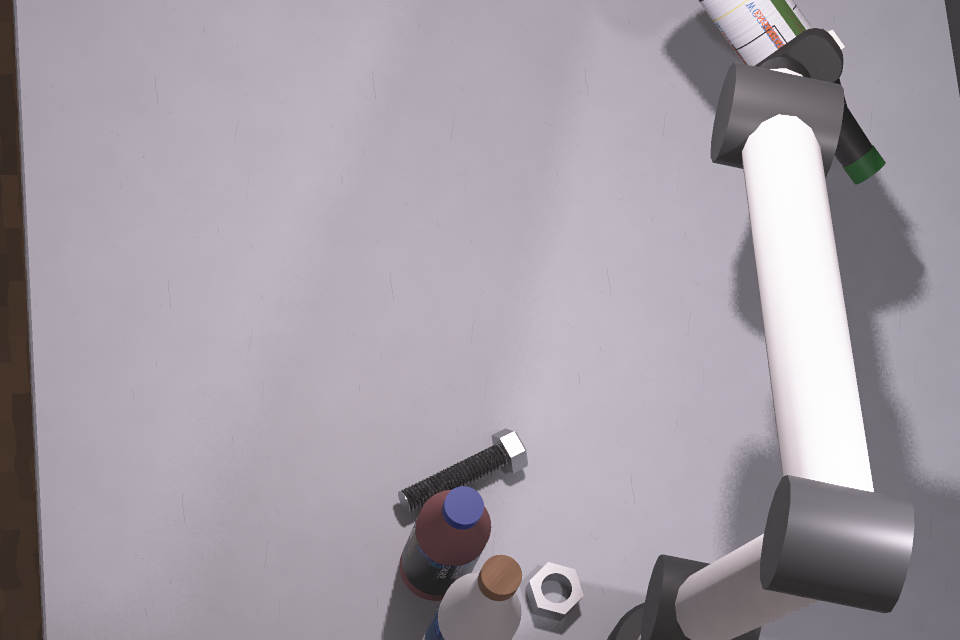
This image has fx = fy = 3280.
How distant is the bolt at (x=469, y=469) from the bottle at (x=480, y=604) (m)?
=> Estimated: 0.23m.
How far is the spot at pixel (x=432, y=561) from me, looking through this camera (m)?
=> I'd estimate 2.51m.
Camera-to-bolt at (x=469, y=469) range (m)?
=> It's 2.61m away.
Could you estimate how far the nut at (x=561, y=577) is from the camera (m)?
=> 2.60m or so.
